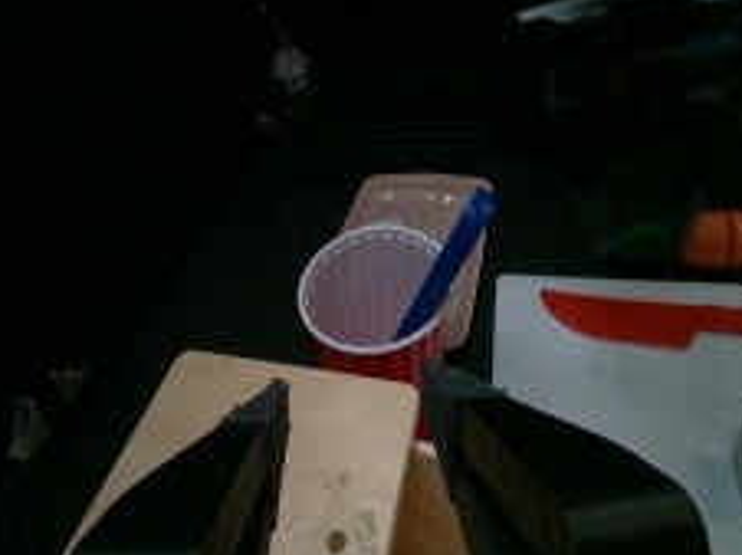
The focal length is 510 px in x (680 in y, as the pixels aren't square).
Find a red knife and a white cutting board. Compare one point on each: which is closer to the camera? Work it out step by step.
Red knife: pixel (602, 320), depth ≈ 38.2 cm
White cutting board: pixel (677, 412), depth ≈ 32.4 cm
Comparison: 32.4 < 38.2
Answer: white cutting board
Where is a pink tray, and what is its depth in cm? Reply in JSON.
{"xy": [431, 205], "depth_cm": 51.8}
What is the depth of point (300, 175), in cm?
60.0
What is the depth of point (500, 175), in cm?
52.8
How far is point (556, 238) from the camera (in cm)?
45.4
